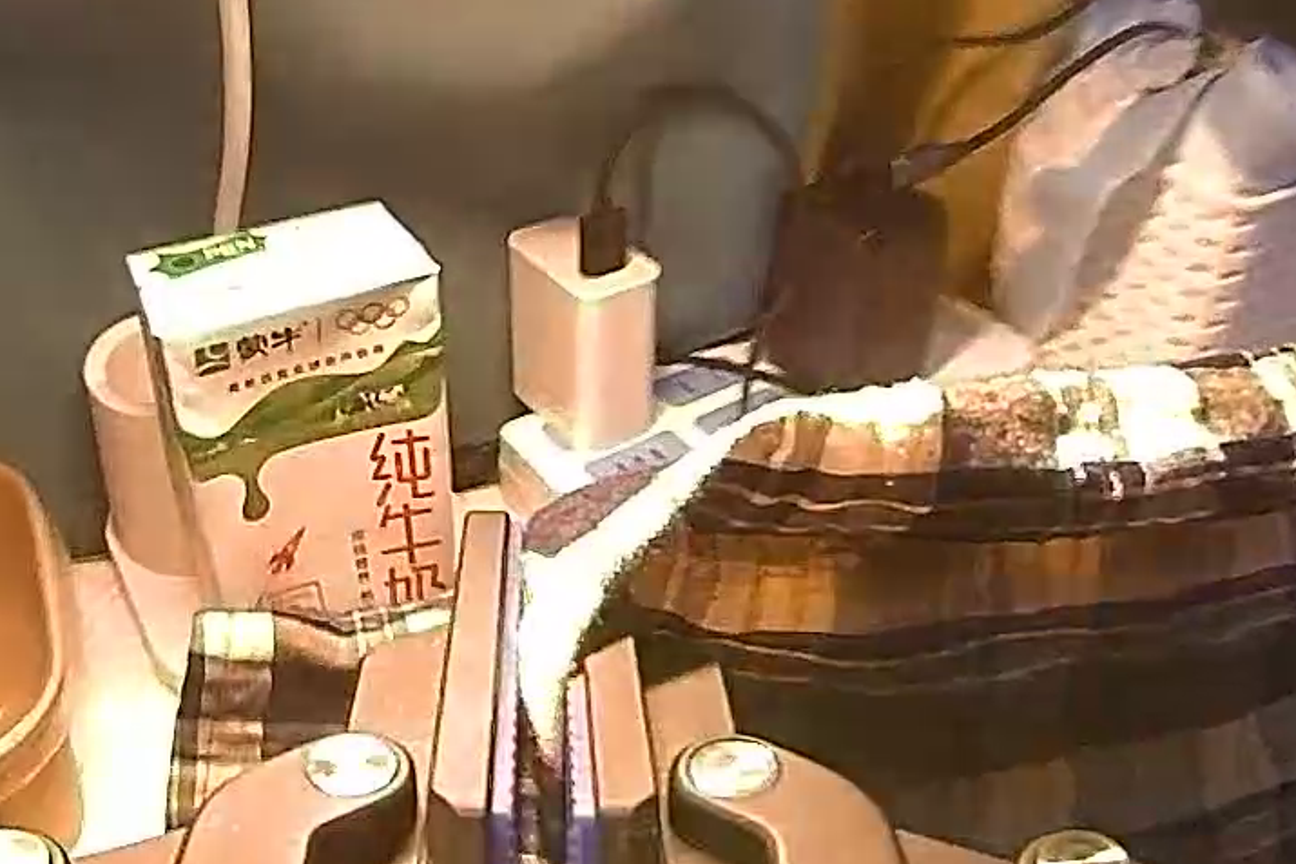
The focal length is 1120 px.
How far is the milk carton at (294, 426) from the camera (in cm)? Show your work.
Real span ≈ 6.4 cm
Opposite edges: (176, 450), (446, 397)
Span in pixels = √((446 − 176)² + (450 − 397)²) = 275 px
Depth = focal length × real span ÷ span in pixels = 1120 × 6.4 ÷ 275 = 26.1 cm
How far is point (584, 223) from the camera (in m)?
0.31
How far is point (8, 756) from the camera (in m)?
0.20
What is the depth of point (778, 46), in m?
0.30
